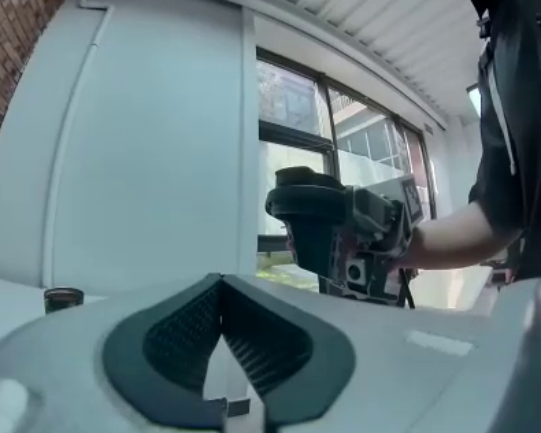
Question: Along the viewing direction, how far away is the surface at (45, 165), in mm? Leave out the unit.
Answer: 534

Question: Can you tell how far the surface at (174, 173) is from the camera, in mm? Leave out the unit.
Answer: 856

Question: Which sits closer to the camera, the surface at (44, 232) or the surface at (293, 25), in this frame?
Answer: surface at (44, 232)

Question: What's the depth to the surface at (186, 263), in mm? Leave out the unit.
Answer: 888

